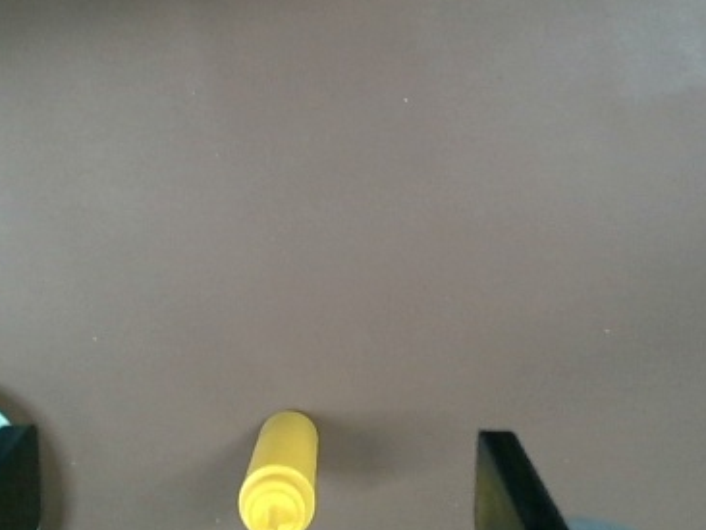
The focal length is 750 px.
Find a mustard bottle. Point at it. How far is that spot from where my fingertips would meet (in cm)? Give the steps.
Where the fingertips would meet: pixel (264, 446), depth ≈ 16.4 cm
Mustard bottle: pixel (280, 475), depth ≈ 45.2 cm
Forward = object depth - fingertip depth = 45.2 - 16.4 = 28.8 cm
Right of the fingertips ≈ -0.9 cm
Down from the fingertips ≈ 12.3 cm
Distance = √(forward² + right² + down²) = √(28.8² + (-0.9)² + 12.3²) = 31.3 cm
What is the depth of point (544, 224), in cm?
60.2
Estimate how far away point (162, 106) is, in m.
0.613
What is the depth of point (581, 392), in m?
0.597
